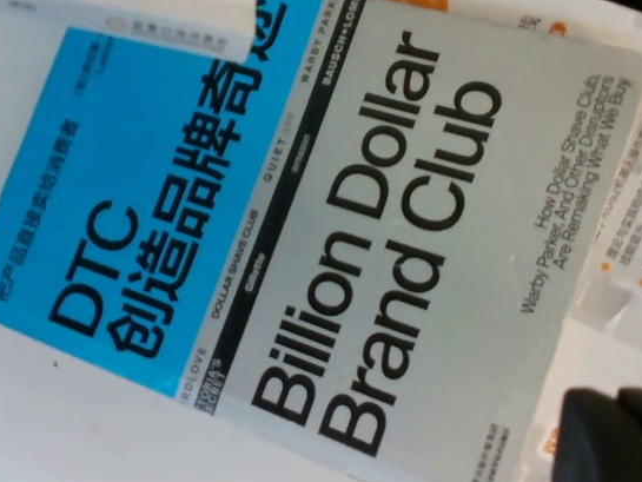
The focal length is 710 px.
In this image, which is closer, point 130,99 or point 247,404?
point 247,404

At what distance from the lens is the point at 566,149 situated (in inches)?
9.74

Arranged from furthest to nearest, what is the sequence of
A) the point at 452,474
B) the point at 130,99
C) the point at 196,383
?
the point at 130,99 > the point at 196,383 > the point at 452,474

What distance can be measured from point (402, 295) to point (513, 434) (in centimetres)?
5.9

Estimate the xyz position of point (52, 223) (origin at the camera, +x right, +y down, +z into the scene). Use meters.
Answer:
(-0.111, -0.007, 0.294)

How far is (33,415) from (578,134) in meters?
0.251

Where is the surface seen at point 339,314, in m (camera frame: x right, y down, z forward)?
(0.007, 0.027, 0.256)

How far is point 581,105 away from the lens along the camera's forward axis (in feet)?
0.816

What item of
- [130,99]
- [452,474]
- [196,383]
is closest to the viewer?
[452,474]

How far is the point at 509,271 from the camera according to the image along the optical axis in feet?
0.802

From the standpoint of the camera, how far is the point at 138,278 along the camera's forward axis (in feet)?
0.915

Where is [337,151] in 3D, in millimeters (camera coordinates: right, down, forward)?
(6, -34, 268)

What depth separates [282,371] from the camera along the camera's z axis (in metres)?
0.257

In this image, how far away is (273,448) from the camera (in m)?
0.281

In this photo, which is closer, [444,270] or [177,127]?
[444,270]

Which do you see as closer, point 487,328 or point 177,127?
point 487,328

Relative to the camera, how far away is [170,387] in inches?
10.55

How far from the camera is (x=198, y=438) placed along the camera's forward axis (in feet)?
0.955

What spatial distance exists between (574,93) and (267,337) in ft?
0.457

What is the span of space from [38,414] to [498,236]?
0.210m

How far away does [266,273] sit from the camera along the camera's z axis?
10.47 inches

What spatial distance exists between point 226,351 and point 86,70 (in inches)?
5.34

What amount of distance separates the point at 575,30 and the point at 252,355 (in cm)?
17.4
